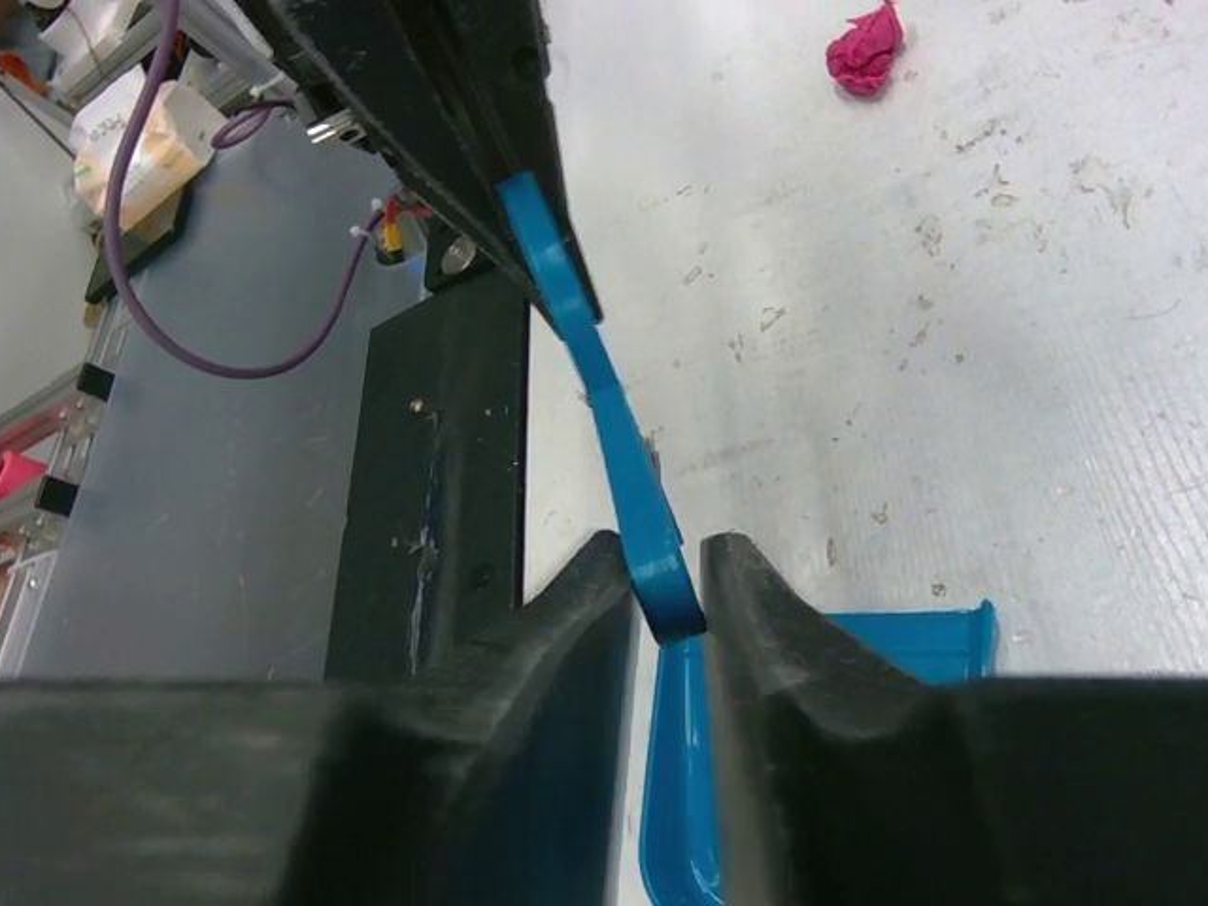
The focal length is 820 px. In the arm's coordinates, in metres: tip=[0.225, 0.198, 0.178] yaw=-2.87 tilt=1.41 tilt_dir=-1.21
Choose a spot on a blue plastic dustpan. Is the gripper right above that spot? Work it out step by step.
Blue plastic dustpan: pixel (937, 642)
Where the gripper would land: (666, 551)
Gap right in the image ≈ 0.008 m
Gap up in the image ≈ 0.025 m (measured in the arm's xy plane; from this camera angle, the point appears below the landing spot)
Image right, in the arm's axes = (cos(yaw), sin(yaw)) = (cos(-2.87), sin(-2.87)) = (-0.963, -0.268)
Image up, in the arm's axes = (-sin(yaw), cos(yaw)) = (0.268, -0.963)
Move = gap right × image right + gap up × image up = 0.008 × (-0.963, -0.268) + 0.025 × (0.268, -0.963) = (-0.001, -0.026) m
Goal = tip + move = (0.225, 0.198) + (-0.001, -0.026) = (0.224, 0.172) m
Distance to move = √((-0.001)² + (-0.026)²) = 0.026 m
Lined up (within 0.02 m)? 0.026 ≥ 0.02, so no
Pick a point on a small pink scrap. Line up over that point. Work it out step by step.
Small pink scrap: pixel (863, 48)
Where the gripper would land: (666, 551)
Gap right in the image ≈ 0.026 m
Gap up in the image ≈ 0.312 m
Image right, in the arm's axes = (cos(yaw), sin(yaw)) = (cos(-2.87), sin(-2.87)) = (-0.963, -0.268)
Image up, in the arm's axes = (-sin(yaw), cos(yaw)) = (0.268, -0.963)
Move = gap right × image right + gap up × image up = 0.026 × (-0.963, -0.268) + 0.312 × (0.268, -0.963) = (0.059, -0.307) m
Goal = tip + move = (0.225, 0.198) + (0.059, -0.307) = (0.284, -0.109) m
Distance to move = √(0.059² + (-0.307)²) = 0.313 m
Lined up to begin with (within 0.02 m)? 0.313 ≥ 0.02, so no
